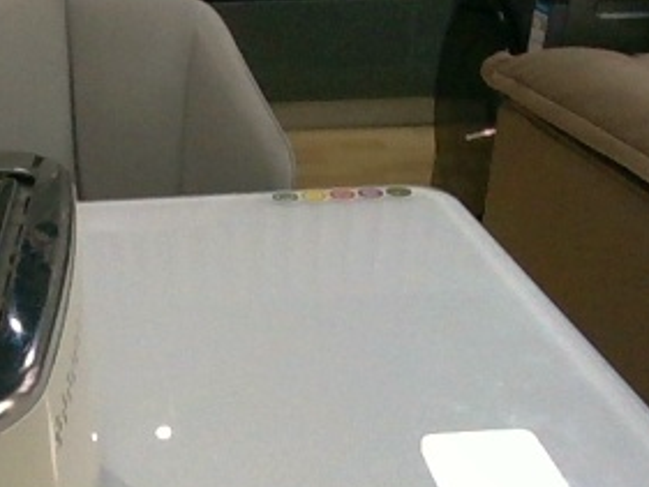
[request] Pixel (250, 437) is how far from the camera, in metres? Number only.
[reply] 0.555
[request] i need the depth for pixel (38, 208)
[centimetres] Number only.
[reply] 38.1
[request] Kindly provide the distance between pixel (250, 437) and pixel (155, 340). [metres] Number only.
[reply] 0.132
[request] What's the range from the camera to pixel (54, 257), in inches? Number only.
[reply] 13.4
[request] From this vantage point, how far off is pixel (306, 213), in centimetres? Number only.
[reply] 86.9
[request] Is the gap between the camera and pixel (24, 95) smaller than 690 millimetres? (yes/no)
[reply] No
